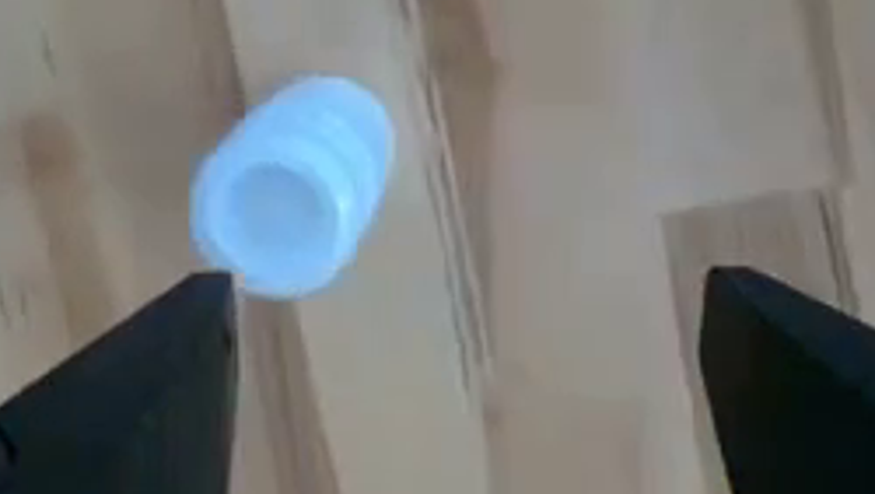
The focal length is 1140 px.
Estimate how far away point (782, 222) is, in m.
0.254
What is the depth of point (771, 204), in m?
0.253
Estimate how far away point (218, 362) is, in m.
0.094
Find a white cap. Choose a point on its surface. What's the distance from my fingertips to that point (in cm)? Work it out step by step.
Where the fingertips would meet: at (489, 313), depth ≈ 10.9 cm
White cap: at (292, 183), depth ≈ 20.0 cm
Ahead = object depth - fingertip depth = 20.0 - 10.9 = 9.1 cm
Right of the fingertips ≈ -2.6 cm
Down from the fingertips ≈ -0.7 cm
Straight-line distance = sqrt(ahead^2 + right^2 + down^2) = sqrt(9.1^2 + (-2.6)^2 + (-0.7)^2) = 9.5 cm
